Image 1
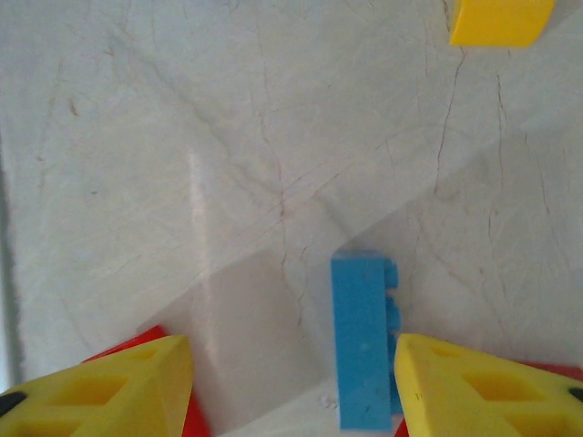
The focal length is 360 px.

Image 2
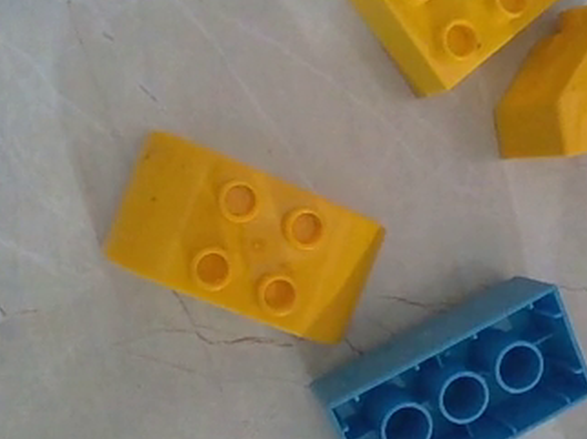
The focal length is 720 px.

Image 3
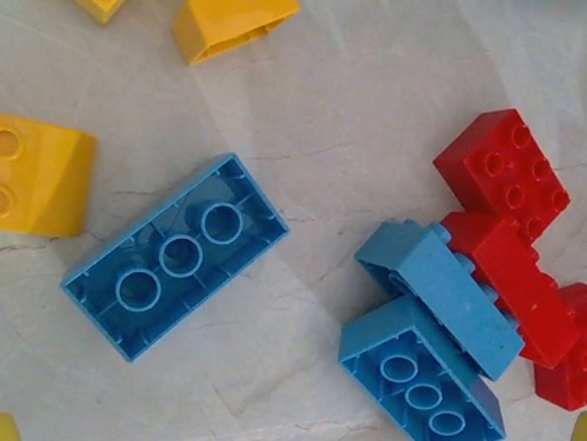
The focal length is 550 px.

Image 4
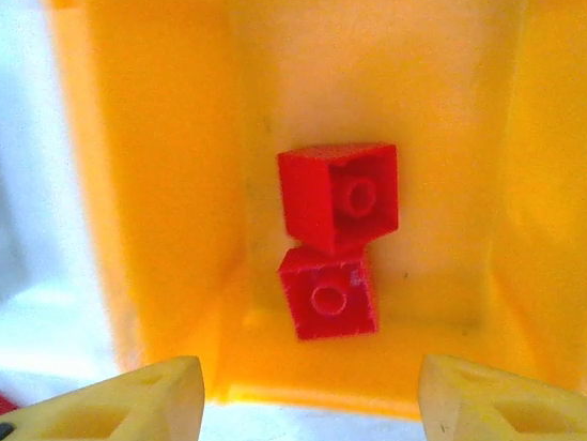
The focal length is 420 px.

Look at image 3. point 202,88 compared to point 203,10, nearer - Point 203,10
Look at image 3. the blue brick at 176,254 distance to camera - 0.171 metres
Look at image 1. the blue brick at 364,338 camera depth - 0.129 metres
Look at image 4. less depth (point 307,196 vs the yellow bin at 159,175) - The yellow bin at 159,175
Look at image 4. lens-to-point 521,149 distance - 0.135 metres
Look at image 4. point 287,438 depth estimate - 0.220 metres
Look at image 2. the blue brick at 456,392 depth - 0.177 metres
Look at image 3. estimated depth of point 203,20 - 0.154 metres
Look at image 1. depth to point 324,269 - 0.162 metres
